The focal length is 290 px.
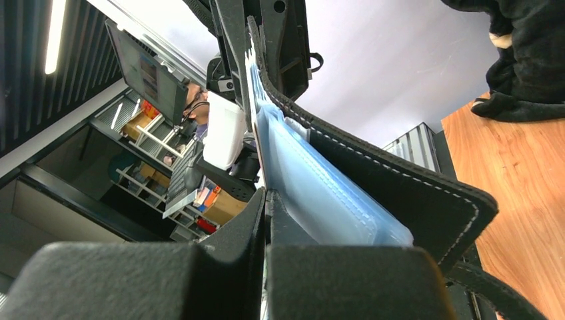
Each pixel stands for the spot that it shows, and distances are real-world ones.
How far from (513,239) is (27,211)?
502.0cm

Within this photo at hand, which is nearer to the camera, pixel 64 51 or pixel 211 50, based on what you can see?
pixel 211 50

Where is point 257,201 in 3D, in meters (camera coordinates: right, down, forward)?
(-0.009, 0.018, 0.121)

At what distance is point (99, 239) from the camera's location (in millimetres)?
3857

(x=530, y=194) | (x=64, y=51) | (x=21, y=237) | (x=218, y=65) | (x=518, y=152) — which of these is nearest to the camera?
(x=218, y=65)

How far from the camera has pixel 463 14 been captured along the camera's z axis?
536mm

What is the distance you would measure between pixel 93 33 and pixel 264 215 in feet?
14.43

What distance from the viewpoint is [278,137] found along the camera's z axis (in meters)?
0.11

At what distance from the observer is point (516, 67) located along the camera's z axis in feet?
1.46

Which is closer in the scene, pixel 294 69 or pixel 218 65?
pixel 294 69

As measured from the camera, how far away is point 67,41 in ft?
10.42

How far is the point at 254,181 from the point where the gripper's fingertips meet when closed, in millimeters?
377

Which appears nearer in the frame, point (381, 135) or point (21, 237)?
point (381, 135)

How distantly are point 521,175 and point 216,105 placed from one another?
458 millimetres

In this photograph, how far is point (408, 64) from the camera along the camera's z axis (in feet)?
2.03

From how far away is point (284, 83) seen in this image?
21.4 centimetres

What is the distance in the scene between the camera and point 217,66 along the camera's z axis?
1.085ft

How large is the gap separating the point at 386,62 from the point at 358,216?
63.4cm

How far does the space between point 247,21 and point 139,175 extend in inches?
185.66

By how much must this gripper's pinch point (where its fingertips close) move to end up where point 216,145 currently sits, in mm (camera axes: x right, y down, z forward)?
(-97, -40, 321)

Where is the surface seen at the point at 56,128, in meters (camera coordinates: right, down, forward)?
(-2.977, -0.400, 3.789)

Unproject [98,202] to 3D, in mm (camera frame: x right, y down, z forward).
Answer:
(-2431, 588, 3807)

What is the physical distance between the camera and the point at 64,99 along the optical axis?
12.336 feet

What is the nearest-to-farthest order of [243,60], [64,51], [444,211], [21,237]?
[444,211] < [243,60] < [64,51] < [21,237]

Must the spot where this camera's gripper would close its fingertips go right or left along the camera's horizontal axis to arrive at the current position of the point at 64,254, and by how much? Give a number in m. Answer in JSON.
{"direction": "left", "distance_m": 0.019}

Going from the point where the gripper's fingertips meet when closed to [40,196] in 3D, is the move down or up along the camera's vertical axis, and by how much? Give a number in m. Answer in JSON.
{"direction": "down", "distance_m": 0.463}

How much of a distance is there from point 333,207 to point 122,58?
2.523 feet
